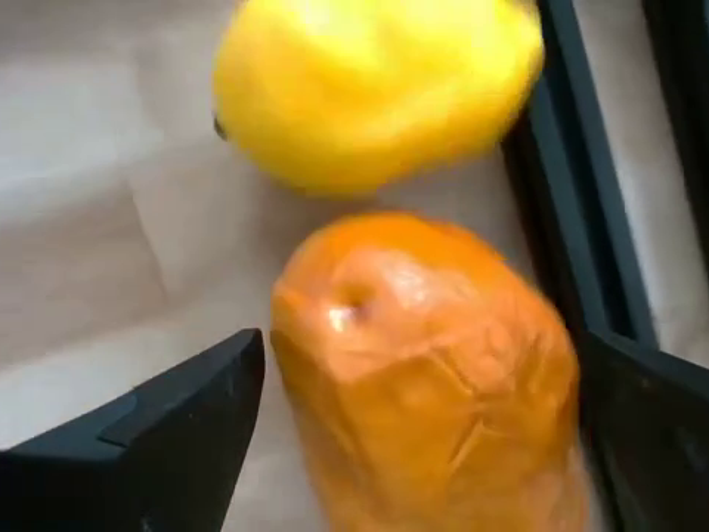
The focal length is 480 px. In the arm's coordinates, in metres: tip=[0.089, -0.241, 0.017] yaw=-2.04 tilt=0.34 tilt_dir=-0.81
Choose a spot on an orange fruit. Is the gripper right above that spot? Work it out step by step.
Orange fruit: at (424, 376)
Spot straight below the gripper: (433, 349)
Gap right in the image ≈ -0.006 m
Gap up in the image ≈ 0.001 m
Image right, in the arm's axes = (cos(yaw), sin(yaw)) = (cos(-2.04), sin(-2.04)) = (-0.452, -0.892)
Image up, in the arm's axes = (-sin(yaw), cos(yaw)) = (0.892, -0.452)
Move = gap right × image right + gap up × image up = -0.006 × (-0.452, -0.892) + 0.001 × (0.892, -0.452) = (0.004, 0.005) m
Goal = tip + move = (0.089, -0.241) + (0.004, 0.005) = (0.093, -0.236) m
Distance to move = √(0.004² + 0.005²) = 0.006 m
Lined up (within 0.02 m)? 0.006 < 0.02, so yes
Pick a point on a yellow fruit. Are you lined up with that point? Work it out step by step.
Yellow fruit: at (374, 89)
Spot straight below the gripper: (433, 349)
Gap right in the image ≈ -0.014 m
Gap up in the image ≈ 0.054 m
Image right, in the arm's axes = (cos(yaw), sin(yaw)) = (cos(-2.04), sin(-2.04)) = (-0.452, -0.892)
Image up, in the arm's axes = (-sin(yaw), cos(yaw)) = (0.892, -0.452)
Move = gap right × image right + gap up × image up = -0.014 × (-0.452, -0.892) + 0.054 × (0.892, -0.452) = (0.054, -0.012) m
Goal = tip + move = (0.089, -0.241) + (0.054, -0.012) = (0.143, -0.253) m
Distance to move = √(0.054² + (-0.012)²) = 0.055 m
Lined up (within 0.02 m)? 0.055 ≥ 0.02, so no
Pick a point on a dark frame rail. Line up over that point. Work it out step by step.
Dark frame rail: at (598, 222)
Spot straight below the gripper: (433, 349)
Gap right in the image ≈ 0.050 m
Gap up in the image ≈ 0.031 m
Image right, in the arm's axes = (cos(yaw), sin(yaw)) = (cos(-2.04), sin(-2.04)) = (-0.452, -0.892)
Image up, in the arm's axes = (-sin(yaw), cos(yaw)) = (0.892, -0.452)
Move = gap right × image right + gap up × image up = 0.050 × (-0.452, -0.892) + 0.031 × (0.892, -0.452) = (0.005, -0.059) m
Goal = tip + move = (0.089, -0.241) + (0.005, -0.059) = (0.094, -0.300) m
Distance to move = √(0.005² + (-0.059)²) = 0.059 m
Lined up to begin with (within 0.02 m)? 0.059 ≥ 0.02, so no
